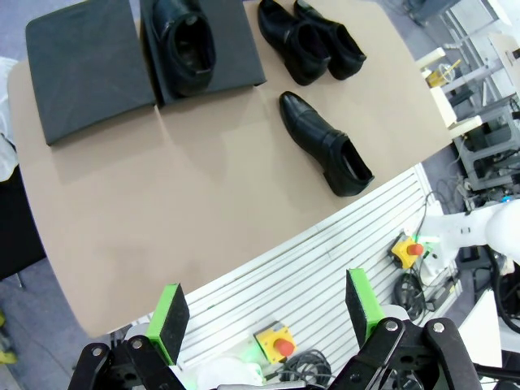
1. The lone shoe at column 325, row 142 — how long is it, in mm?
About 270 mm.
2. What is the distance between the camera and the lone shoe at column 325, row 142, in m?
Approximately 0.580 m.
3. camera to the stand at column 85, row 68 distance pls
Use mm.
Maybe 416 mm.
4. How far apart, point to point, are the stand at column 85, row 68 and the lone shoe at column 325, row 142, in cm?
I get 48.1 cm.
